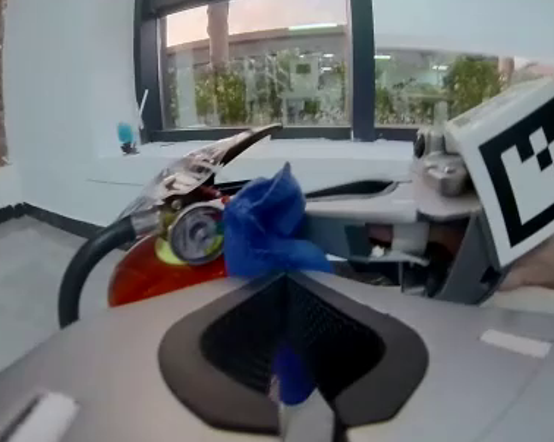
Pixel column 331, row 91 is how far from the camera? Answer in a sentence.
I'd say 73.1 cm.
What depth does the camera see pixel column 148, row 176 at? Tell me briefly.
Close to 64.5 cm.
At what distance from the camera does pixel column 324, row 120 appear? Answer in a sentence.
Its depth is about 78.8 cm.
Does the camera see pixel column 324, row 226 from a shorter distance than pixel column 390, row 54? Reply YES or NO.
YES
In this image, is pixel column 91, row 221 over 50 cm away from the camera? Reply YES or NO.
YES
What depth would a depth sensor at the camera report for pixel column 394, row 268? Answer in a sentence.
It's roughly 17.1 cm from the lens.
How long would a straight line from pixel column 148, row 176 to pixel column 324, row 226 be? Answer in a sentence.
That's roughly 68.8 cm.
